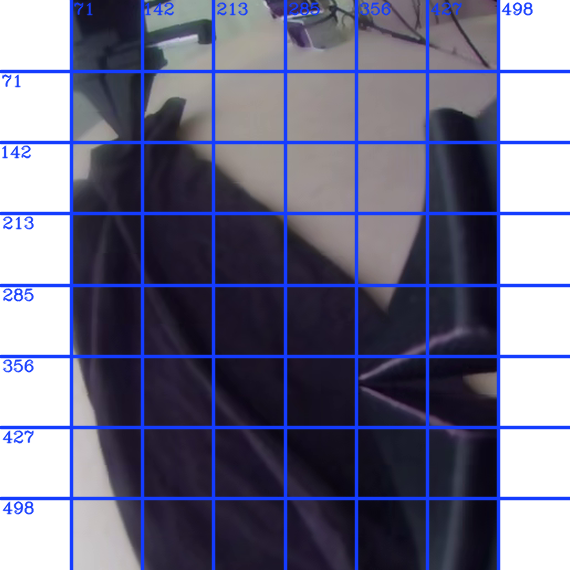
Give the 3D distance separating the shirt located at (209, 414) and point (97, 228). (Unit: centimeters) 26.8 centimeters
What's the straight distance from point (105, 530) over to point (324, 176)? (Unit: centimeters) 35.7 centimeters
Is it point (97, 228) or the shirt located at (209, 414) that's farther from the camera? point (97, 228)
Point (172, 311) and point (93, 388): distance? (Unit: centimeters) 9.9 centimeters
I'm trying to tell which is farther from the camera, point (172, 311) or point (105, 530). point (172, 311)
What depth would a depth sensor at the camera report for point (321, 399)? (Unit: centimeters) 23.0 centimeters
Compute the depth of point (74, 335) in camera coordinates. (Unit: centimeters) 33.5 centimeters
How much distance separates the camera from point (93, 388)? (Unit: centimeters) 29.6 centimeters
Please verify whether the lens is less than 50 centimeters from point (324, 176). yep
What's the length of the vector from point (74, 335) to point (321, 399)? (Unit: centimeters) 25.4 centimeters
